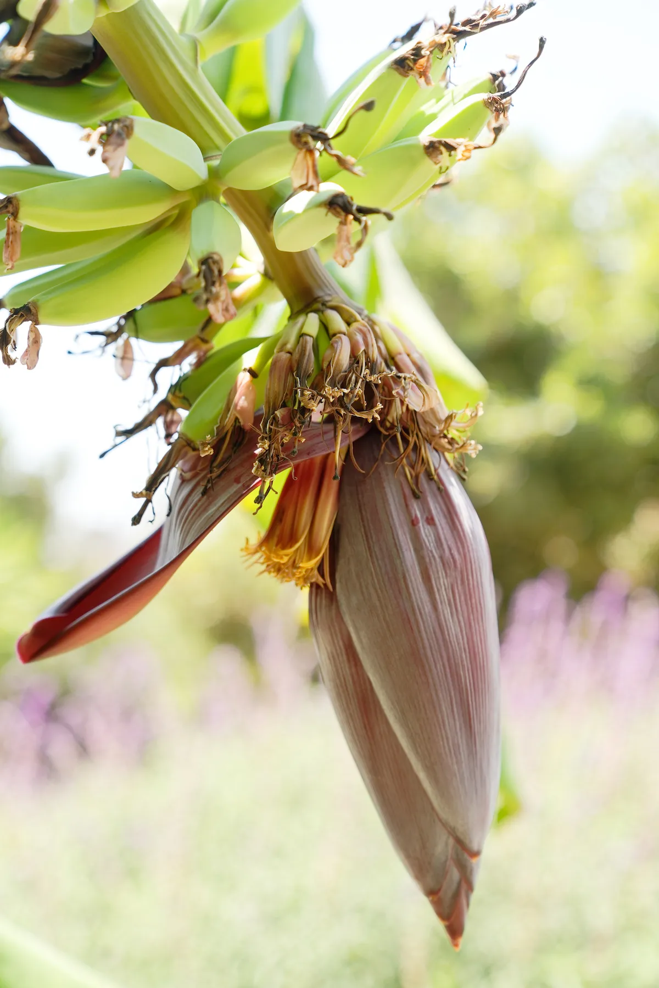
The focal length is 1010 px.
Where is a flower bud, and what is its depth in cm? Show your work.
Pixel: (426, 629)
Edge pixels: (378, 436), (465, 906)
Span in pixels = sqrt((465 - 378)^2 + (906 - 436)^2) = 478 px
True span ≈ 22.8 cm
Depth = focal length * true span / span in pixels = 1010 * 22.8 / 478 = 48.2 cm
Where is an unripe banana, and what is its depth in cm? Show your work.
Pixel: (97, 202)
Edge pixels: (20, 208), (188, 193)
Span in pixels = sqrt((188 - 20)^2 + (208 - 193)^2) = 169 px
True span ≈ 7.7 cm
Depth = focal length * true span / span in pixels = 1010 * 7.7 / 169 = 46.0 cm
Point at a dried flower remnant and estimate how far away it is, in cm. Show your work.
Pixel: (315, 148)
Edge pixels: (291, 181), (368, 100)
Span in pixels = sqrt((368 - 291)^2 + (181 - 100)^2) = 112 px
True span ≈ 4.8 cm
Depth = focal length * true span / span in pixels = 1010 * 4.8 / 112 = 43.3 cm
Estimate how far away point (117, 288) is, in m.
0.497
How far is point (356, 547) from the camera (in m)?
0.493
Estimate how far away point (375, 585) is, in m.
0.482
